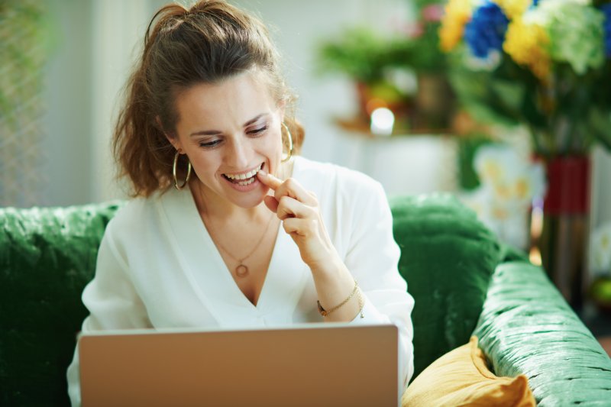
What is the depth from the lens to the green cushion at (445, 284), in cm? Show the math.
Edges: (399, 197), (423, 368)
Real size across the line of sight ≈ 26.7 cm
Size in the image = sqrt((423 - 399)^2 + (368 - 197)^2) = 173 px
Focal length ≈ 1270 px
Distance = focal length * real size / size in the image = 1270 * 26.7 / 173 = 196.0 cm
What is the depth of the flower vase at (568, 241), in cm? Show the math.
Edges: (580, 154), (570, 305)
Real size across the line of sight ≈ 27.6 cm
Size in the image = sqrt((580 - 570)^2 + (305 - 154)^2) = 151 px
Distance = focal length * real size / size in the image = 1270 * 27.6 / 151 = 232.1 cm
